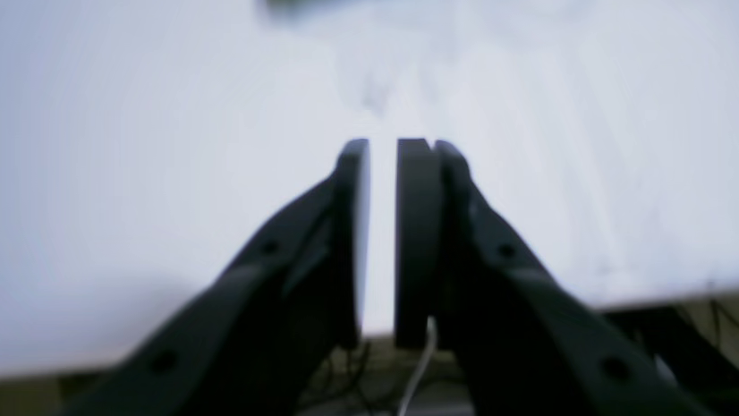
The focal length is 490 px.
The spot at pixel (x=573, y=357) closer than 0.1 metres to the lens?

yes

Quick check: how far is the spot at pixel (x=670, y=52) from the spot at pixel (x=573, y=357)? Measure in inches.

7.2 inches

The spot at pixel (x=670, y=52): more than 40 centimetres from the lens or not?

no

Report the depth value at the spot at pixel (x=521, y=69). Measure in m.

0.208 metres

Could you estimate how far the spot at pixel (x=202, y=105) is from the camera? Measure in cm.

25.0 centimetres

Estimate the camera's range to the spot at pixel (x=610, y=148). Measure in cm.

18.9 centimetres

